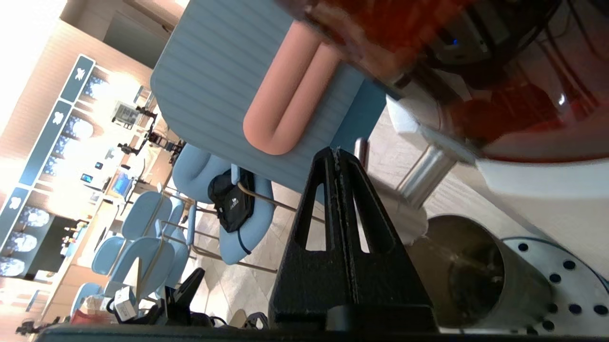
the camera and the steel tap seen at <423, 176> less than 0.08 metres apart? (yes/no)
No
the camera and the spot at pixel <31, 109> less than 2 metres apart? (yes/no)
No
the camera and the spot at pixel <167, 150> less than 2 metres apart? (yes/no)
No
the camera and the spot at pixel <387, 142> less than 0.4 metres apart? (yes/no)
No
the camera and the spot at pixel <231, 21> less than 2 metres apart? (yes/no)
Yes
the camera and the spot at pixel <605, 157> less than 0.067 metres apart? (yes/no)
No
